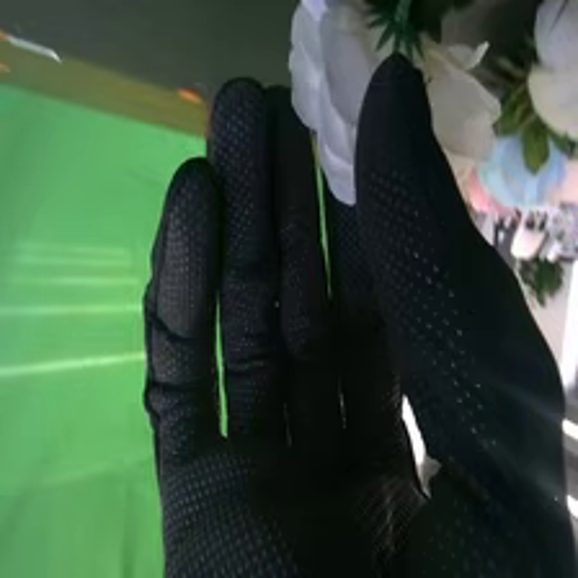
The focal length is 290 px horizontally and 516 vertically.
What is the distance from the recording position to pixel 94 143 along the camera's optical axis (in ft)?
3.29

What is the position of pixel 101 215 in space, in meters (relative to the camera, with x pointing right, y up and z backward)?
(-0.665, 0.141, -1.014)

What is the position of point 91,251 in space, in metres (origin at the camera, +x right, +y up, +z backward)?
(-0.697, 0.069, -1.006)

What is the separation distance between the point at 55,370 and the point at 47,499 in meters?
0.26

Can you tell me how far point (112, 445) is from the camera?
3.482 feet

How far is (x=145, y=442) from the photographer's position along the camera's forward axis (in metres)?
1.10

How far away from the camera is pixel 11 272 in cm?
92.6

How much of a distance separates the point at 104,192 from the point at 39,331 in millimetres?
332

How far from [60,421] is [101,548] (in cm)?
31.3

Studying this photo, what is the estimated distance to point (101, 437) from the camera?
1.05 metres

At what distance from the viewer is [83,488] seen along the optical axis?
1041mm

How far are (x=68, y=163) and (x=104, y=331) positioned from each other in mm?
341

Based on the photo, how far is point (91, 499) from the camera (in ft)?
3.46

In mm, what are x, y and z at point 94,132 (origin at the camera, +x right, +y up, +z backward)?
(-688, 302, -1006)

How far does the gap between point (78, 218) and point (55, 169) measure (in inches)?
4.30

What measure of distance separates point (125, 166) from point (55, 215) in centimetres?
23.5

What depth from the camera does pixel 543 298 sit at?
3.29 meters

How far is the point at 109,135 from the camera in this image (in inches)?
39.89
